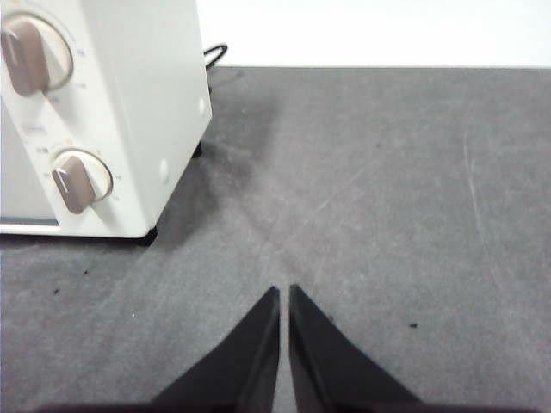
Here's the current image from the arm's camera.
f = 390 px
- the surface at (x=75, y=101) range from camera: 21.6 cm
- the surface at (x=417, y=265) range from camera: 28.8 cm
- the surface at (x=65, y=260) range from camera: 29.6 cm
- the surface at (x=223, y=194) range from camera: 36.5 cm
- the surface at (x=78, y=343) range from camera: 23.8 cm
- the surface at (x=65, y=289) range from camera: 27.3 cm
